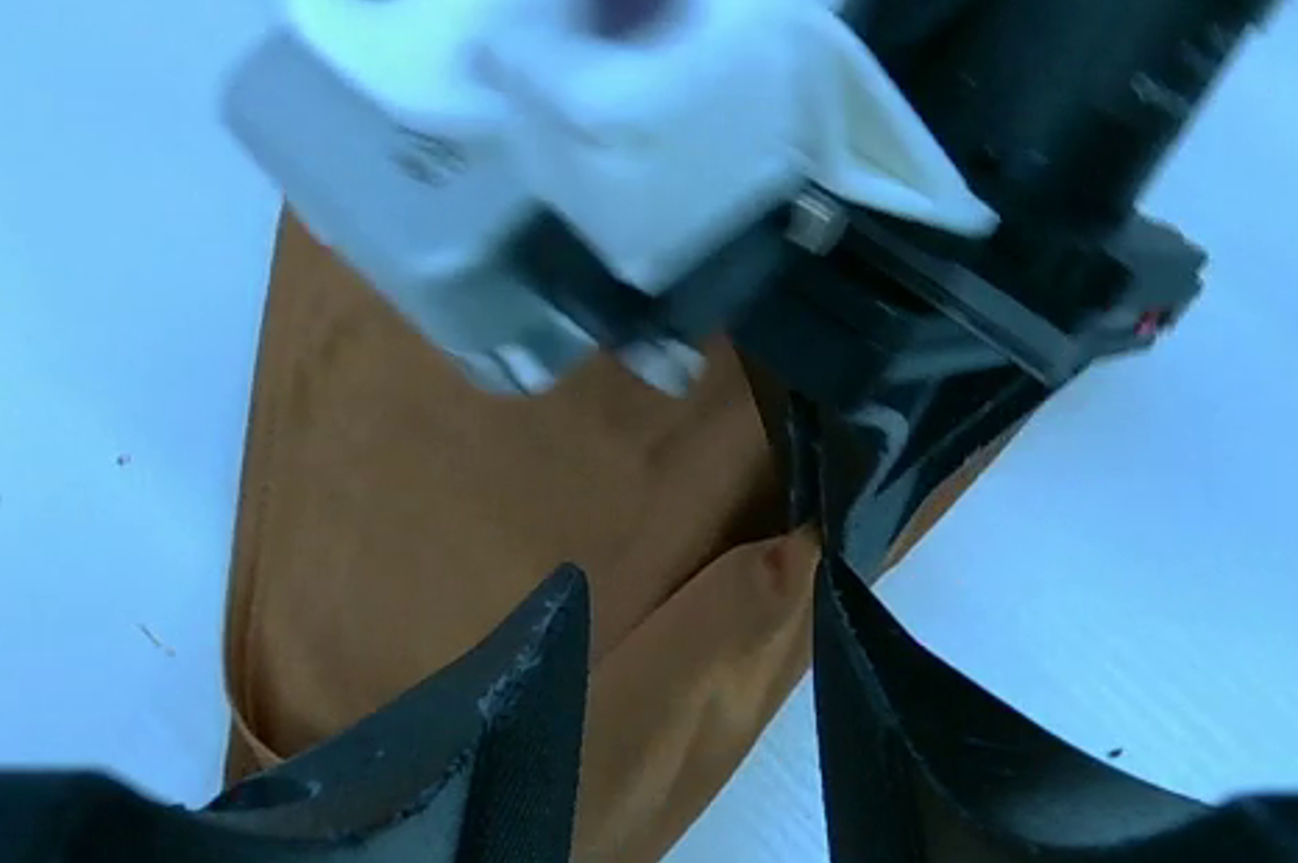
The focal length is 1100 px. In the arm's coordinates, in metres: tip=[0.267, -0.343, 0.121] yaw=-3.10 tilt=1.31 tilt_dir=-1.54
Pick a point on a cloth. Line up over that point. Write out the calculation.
Cloth: pixel (413, 499)
Going straight down, the gripper lands at: (670, 711)
Offset right in the image ≈ -0.062 m
Offset up in the image ≈ 0.055 m
Image right, in the arm's axes = (cos(yaw), sin(yaw)) = (cos(-3.10), sin(-3.10)) = (-0.999, -0.042)
Image up, in the arm's axes = (-sin(yaw), cos(yaw)) = (0.042, -0.999)
Move = offset right · image right + offset up · image up = -0.062 · (-0.999, -0.042) + 0.055 · (0.042, -0.999) = (0.064, -0.052) m
Goal = tip + move = (0.267, -0.343) + (0.064, -0.052) = (0.331, -0.395) m
Distance to move = √(0.064² + (-0.052)²) = 0.082 m
Lined up already (within 0.02 m)? 0.082 ≥ 0.02, so no
